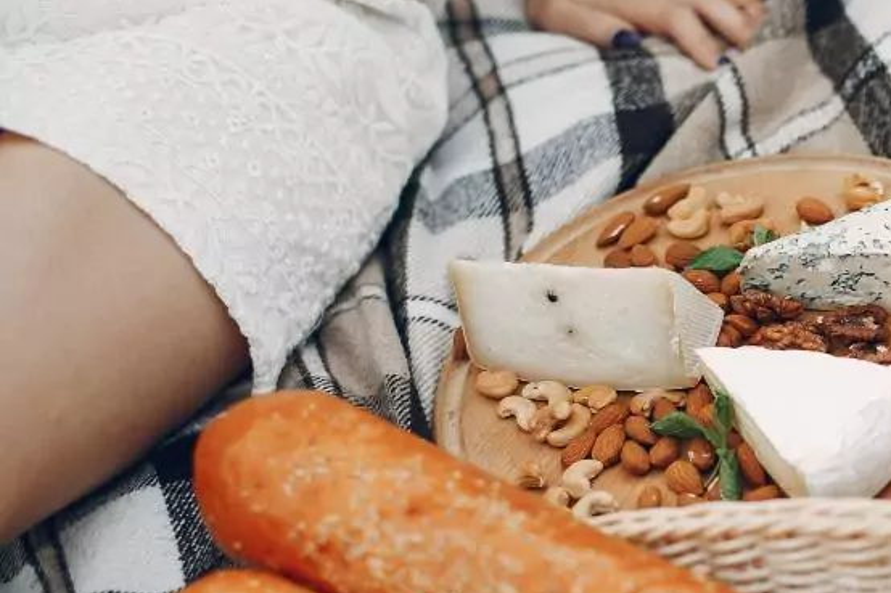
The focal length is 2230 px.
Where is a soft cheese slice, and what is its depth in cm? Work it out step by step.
Pixel: (583, 322)
Endpoints: (457, 302), (714, 341)
Size in pixels = sqrt((714 - 457)^2 + (341 - 302)^2) = 260 px
Physical size: about 12.4 cm
Distance = focal length * physical size / size in pixels = 2230 * 12.4 / 260 = 106.4 cm
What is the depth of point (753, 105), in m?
1.215
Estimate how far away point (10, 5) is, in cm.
110.0
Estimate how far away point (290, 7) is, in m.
1.118
